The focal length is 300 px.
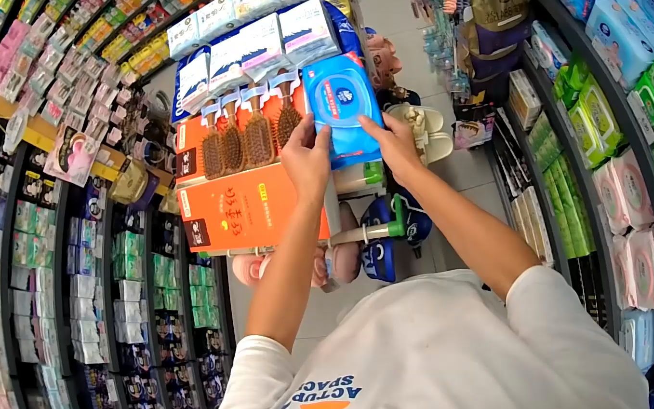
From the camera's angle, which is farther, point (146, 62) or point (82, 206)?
point (146, 62)

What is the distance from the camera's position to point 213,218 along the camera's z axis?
0.633m

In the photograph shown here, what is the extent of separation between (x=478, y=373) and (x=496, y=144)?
128.0 cm

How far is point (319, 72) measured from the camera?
1.578ft

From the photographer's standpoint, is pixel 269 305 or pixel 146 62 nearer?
pixel 269 305

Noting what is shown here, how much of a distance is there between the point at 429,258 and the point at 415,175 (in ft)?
3.597

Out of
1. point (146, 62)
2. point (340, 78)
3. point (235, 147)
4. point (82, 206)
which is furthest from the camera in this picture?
point (146, 62)

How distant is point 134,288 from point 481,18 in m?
1.638

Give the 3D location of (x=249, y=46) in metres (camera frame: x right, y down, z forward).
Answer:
(-0.166, -0.331, 0.546)

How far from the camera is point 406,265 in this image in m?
1.382

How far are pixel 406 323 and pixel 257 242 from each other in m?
0.366

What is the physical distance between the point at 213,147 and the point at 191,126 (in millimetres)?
126

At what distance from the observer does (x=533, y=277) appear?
0.272 m

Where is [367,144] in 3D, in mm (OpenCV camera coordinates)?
(62, -93, 451)

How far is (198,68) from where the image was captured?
2.010ft

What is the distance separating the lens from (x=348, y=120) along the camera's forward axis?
18.04 inches

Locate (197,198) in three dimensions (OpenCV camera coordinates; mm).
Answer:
(-302, -12, 643)

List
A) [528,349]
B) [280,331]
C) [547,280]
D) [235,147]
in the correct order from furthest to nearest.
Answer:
[235,147] → [280,331] → [547,280] → [528,349]

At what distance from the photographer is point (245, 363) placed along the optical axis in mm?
318

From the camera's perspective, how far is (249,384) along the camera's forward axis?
0.289m

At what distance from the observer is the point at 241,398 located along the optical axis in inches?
10.72

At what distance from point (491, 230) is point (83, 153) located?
1347mm

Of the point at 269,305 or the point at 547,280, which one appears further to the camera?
the point at 269,305
